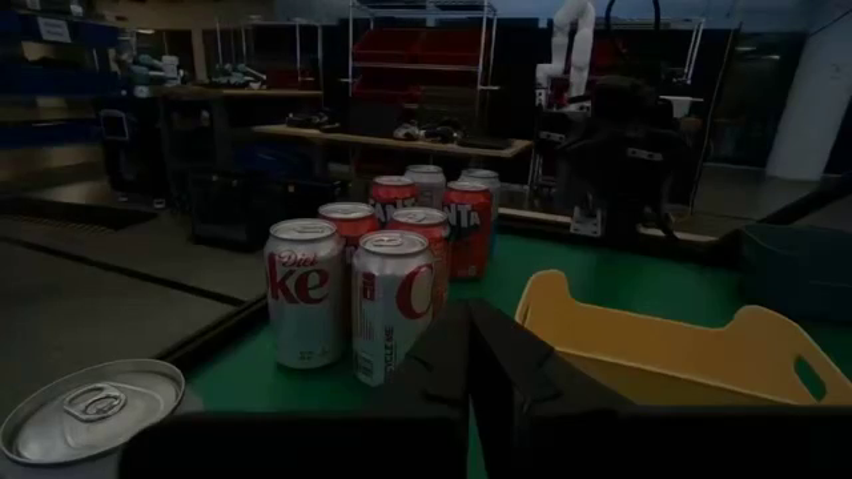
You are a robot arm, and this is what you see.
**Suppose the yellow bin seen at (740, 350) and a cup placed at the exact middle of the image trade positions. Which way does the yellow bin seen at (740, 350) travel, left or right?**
left

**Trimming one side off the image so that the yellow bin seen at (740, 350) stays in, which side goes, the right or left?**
left

